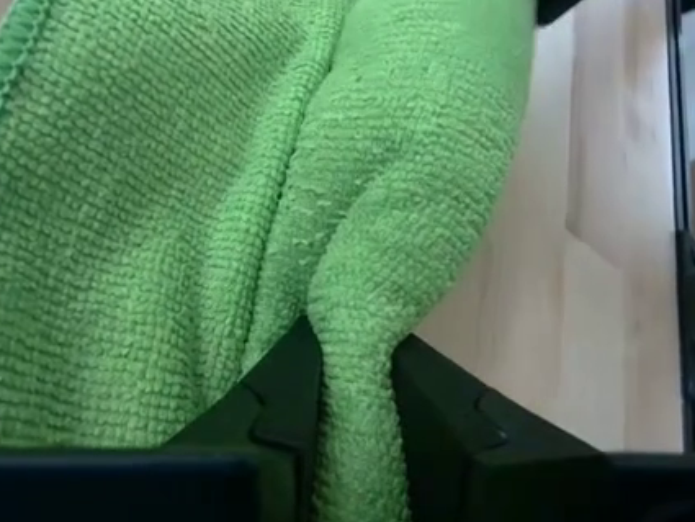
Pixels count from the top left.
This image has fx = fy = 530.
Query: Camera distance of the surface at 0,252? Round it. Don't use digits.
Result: Seven centimetres.
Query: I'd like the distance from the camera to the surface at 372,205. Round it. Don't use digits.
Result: Ten centimetres.
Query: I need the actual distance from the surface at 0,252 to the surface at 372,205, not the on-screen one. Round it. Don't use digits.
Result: Six centimetres.
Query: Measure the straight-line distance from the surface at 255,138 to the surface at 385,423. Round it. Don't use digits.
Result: Six centimetres.
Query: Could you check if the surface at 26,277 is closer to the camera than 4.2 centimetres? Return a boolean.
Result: False
